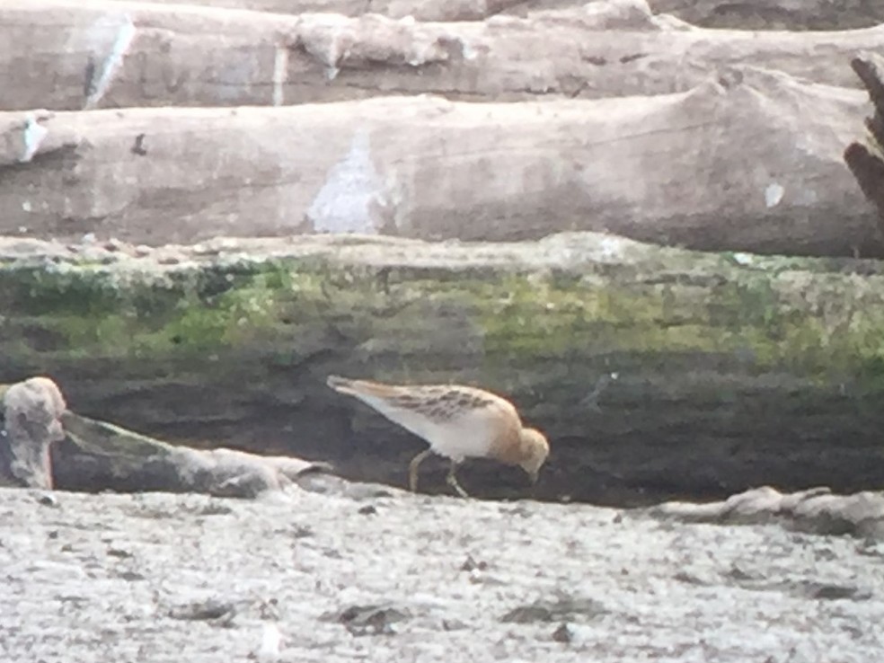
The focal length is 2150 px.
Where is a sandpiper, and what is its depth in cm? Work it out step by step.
Position in the image: (453, 423)
Edge pixels: (328, 383), (548, 454)
Apparent size = √((548 − 328)² + (454 − 383)²) = 231 px
Actual size ≈ 18.5 cm
Depth = focal length × actual size ÷ apparent size = 2150 × 18.5 ÷ 231 = 172.2 cm
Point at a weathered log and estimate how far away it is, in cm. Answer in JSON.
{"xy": [810, 511], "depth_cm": 165.9}
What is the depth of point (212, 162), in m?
1.92
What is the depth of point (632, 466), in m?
1.76
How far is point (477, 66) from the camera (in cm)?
204.6
